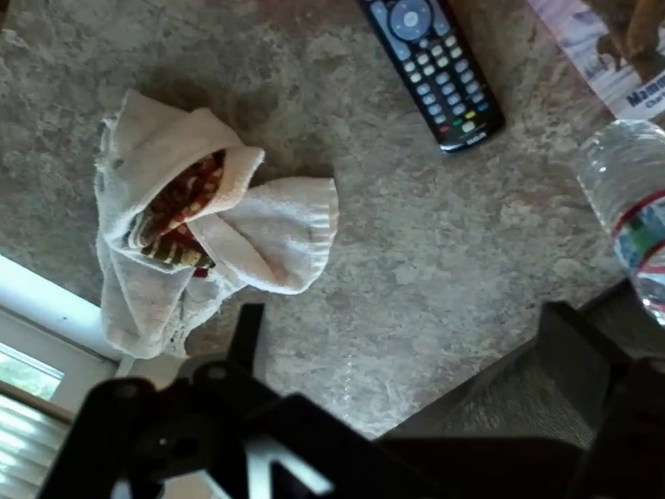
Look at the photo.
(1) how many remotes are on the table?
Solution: There is one remote.
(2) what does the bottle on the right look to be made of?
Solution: clear plastic
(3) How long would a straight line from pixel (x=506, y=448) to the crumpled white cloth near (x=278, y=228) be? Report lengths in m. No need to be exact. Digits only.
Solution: 0.34
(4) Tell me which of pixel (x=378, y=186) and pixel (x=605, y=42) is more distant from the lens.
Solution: pixel (x=378, y=186)
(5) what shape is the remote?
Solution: It's a long rectangle with rounded corners.
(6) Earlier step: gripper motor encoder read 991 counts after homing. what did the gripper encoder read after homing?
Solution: It read 991 counts.
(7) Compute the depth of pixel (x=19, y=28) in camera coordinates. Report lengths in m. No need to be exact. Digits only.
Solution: 0.36
